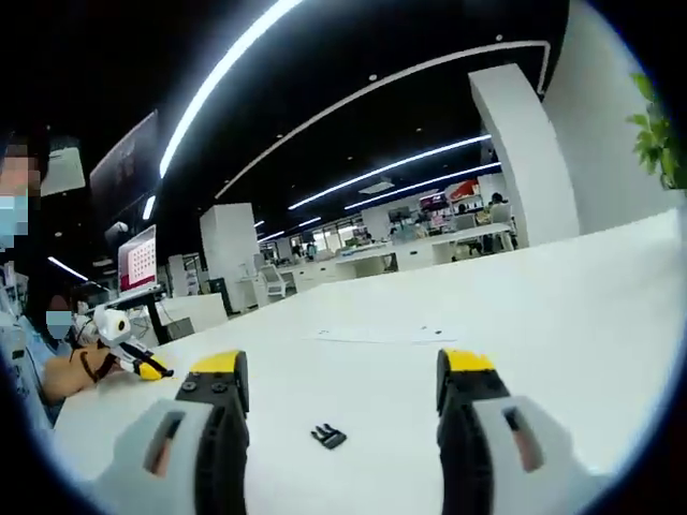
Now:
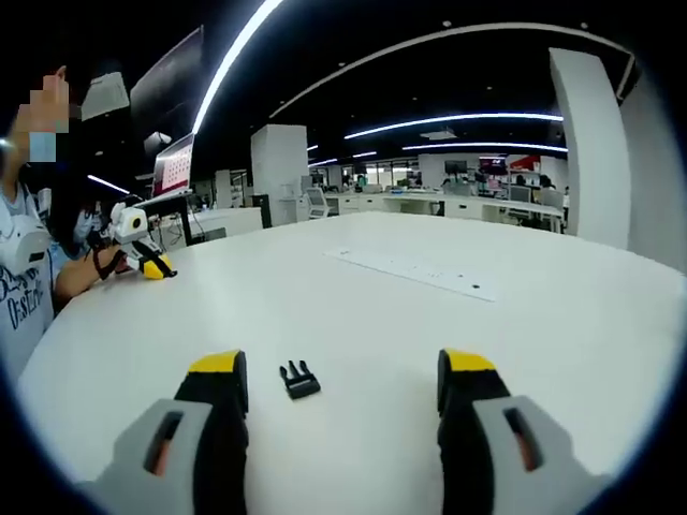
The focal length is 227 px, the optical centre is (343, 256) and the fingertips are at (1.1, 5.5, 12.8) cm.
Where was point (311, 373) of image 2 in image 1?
[335, 429]
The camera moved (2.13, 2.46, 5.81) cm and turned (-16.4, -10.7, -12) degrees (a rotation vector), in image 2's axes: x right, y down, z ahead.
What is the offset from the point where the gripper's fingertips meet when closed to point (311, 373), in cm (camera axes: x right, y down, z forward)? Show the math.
In image 1: (335, 429)
Lens distortion: too large to triangulate
Depth by eye ≈ 12.8 cm
Right of the camera ≈ -2.0 cm
Down from the camera ≈ 7.4 cm
From the fingertips = (right, down, depth) − fingertips = (-2.0, 7.4, 12.8) − (1.1, 5.5, 12.8) = (-3.1, 1.9, 0.0) cm
Is that point where the fingertips would close? no
